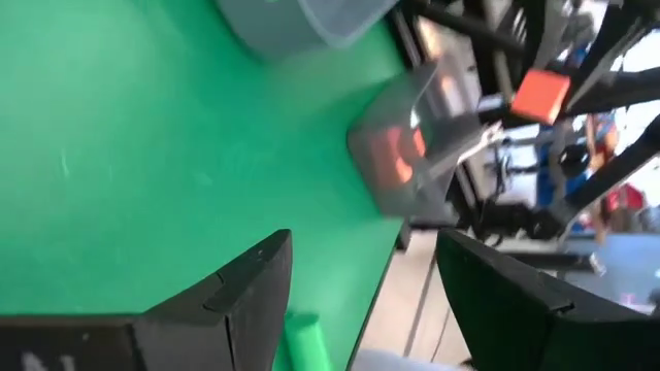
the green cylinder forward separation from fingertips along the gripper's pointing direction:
0.099 metres
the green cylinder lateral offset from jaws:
left 0.031 metres
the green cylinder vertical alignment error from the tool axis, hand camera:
down 0.137 metres
